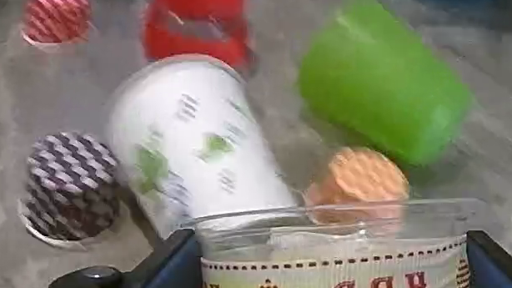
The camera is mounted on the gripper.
If you stuck a marker halfway between the green cup near (384, 90) and the white paper cup near (196, 144), which side of the marker would the white paper cup near (196, 144) be on, left or right? left
If I crop a thin strip at a time from the right side, which of the white paper cup near (196, 144) or the green cup near (384, 90) stays in the picture longer? the white paper cup
